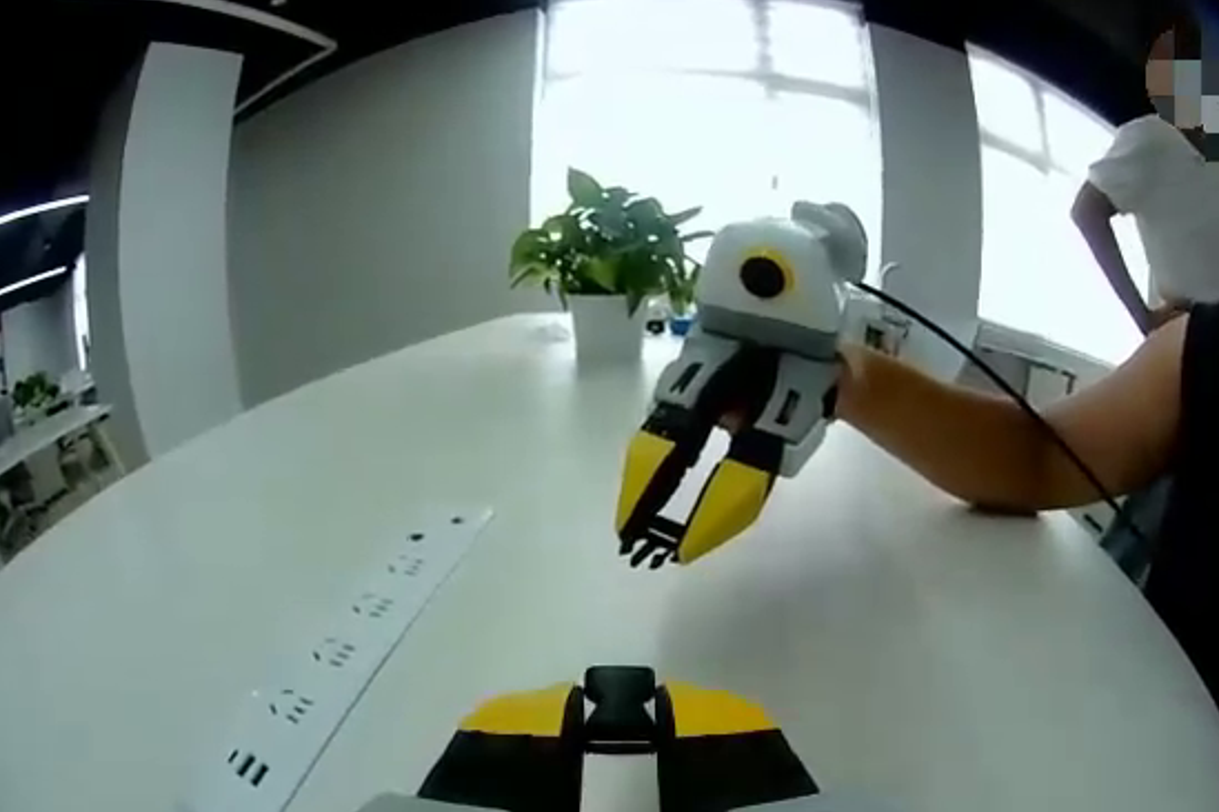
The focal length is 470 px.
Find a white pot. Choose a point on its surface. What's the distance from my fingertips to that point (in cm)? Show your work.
Where the fingertips would meet: pixel (598, 648), depth ~ 12.4 cm
White pot: pixel (609, 336), depth ~ 84.4 cm
Forward = object depth - fingertip depth = 84.4 - 12.4 = 72.0 cm
Right of the fingertips ~ 0.6 cm
Down from the fingertips ~ -29.1 cm
Total distance = sqrt(forward**2 + right**2 + down**2) = sqrt(72.0**2 + 0.6**2 + (-29.1)**2) = 77.7 cm
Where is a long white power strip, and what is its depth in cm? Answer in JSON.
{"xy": [271, 717], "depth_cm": 16.3}
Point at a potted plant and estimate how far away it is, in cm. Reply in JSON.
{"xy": [609, 254], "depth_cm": 71.2}
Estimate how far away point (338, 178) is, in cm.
188.9
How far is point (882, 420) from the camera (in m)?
0.301
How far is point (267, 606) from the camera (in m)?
0.236
